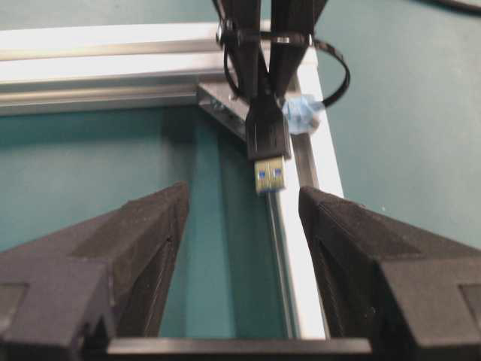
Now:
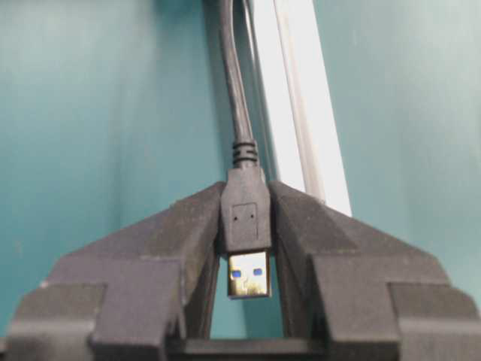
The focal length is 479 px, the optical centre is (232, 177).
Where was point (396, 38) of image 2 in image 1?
[431, 221]
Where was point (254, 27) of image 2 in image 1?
[279, 215]
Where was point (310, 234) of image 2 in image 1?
on the gripper
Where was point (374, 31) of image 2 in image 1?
[407, 212]
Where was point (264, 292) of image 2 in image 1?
moved
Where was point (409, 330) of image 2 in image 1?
on the gripper
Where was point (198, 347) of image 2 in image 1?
on the gripper
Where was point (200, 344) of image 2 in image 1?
on the gripper
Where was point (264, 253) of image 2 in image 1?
moved
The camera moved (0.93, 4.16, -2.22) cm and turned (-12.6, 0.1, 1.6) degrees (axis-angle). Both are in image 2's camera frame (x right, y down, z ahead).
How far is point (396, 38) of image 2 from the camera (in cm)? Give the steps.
Match in image 1: (431, 221)
Lens distortion: small
Corrected for the turn = (431, 221) rotated by (12.6, -0.1, -1.6) degrees = (431, 110)
Disparity in y = 110 - 38 = 72 px
Pixels from centre = 110 - 177 = -67 px
Depth = (focal length × move down - pixels from centre × move ahead) / disparity = (479 × 4.16 - (-67) × (-2.22)) / 72 = (1992.64 - 148.74) / 72 = 1843.9 / 72 = 25.6 cm
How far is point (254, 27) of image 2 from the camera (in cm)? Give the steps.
Match in image 1: (279, 215)
Lens distortion: small
Corrected for the turn = (279, 215) rotated by (12.6, -0.1, -1.6) degrees = (278, 108)
Disparity in y = 108 - 27 = 81 px
Pixels from centre = 108 - 177 = -69 px
Depth = (focal length × move down - pixels from centre × move ahead) / disparity = (479 × 4.16 - (-69) × (-2.22)) / 81 = (1992.64 - 153.18) / 81 = 1839.46 / 81 = 22.7 cm
